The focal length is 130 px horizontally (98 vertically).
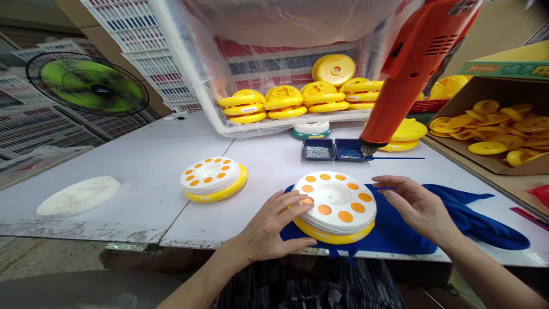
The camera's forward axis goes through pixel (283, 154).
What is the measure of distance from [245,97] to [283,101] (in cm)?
15.6

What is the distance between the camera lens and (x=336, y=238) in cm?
24.8

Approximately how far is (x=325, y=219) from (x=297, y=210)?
0.057m

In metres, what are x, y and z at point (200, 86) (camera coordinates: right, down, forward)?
(-0.294, -0.318, 0.478)

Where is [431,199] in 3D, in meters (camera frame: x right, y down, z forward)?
(0.209, 0.086, 0.190)

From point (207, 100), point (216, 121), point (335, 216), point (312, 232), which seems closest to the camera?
point (335, 216)

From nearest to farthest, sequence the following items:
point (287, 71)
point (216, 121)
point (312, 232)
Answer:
point (312, 232) → point (216, 121) → point (287, 71)

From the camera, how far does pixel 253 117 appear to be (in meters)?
0.624

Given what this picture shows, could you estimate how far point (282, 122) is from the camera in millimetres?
578

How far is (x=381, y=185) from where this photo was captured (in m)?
0.264

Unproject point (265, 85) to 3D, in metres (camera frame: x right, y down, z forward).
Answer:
(-0.105, -0.549, 0.821)

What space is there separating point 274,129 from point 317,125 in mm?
183

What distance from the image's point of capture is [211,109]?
0.539m

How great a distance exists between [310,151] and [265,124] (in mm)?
242

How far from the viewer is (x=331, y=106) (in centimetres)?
59.6

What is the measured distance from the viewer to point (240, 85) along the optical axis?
0.820 metres

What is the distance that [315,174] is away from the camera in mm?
315

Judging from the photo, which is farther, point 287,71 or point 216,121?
point 287,71

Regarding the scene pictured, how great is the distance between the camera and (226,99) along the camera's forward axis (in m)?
0.546

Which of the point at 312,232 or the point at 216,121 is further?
the point at 216,121

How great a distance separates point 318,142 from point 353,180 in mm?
278

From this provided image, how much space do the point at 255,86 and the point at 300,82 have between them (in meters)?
0.278

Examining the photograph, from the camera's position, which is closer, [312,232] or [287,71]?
[312,232]
